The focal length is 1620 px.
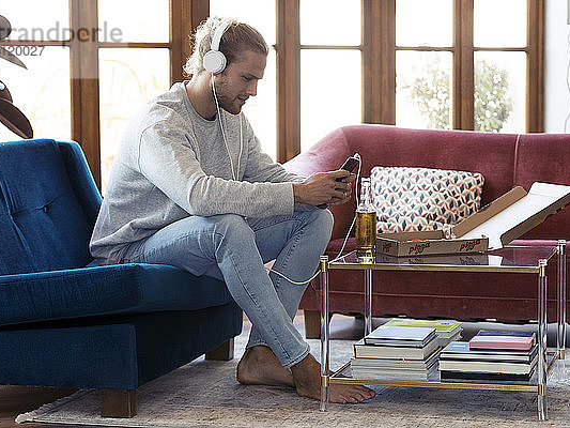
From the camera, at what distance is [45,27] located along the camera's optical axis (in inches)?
283

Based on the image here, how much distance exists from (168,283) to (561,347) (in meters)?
1.28

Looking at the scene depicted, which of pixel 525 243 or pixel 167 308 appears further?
pixel 525 243

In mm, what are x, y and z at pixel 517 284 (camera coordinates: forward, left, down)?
(5332, -763, 230)

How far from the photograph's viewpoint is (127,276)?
3.78 metres

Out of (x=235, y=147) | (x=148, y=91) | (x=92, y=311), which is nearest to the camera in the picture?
(x=92, y=311)

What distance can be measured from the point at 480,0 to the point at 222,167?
3555 mm

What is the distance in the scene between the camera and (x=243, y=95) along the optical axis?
428cm

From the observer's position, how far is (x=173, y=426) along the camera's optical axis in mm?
3824

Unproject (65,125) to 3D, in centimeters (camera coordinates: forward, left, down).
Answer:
(728, 98, -40)

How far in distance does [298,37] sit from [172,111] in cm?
346

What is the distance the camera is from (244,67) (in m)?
4.21

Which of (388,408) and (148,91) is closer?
(388,408)

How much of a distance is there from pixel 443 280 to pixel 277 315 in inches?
58.2

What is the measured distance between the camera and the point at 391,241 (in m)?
4.06

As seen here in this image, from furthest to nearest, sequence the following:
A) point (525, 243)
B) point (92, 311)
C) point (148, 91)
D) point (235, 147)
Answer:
point (148, 91)
point (525, 243)
point (235, 147)
point (92, 311)

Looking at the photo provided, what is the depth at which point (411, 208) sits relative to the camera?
19.6 feet

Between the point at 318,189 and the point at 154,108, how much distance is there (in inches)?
21.3

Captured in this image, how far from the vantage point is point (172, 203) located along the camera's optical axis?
4.27m

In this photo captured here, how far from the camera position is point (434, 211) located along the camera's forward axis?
595cm

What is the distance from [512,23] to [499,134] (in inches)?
59.3

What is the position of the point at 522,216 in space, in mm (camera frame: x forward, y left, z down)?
(4293, -628, 7)

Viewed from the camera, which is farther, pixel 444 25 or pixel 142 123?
pixel 444 25
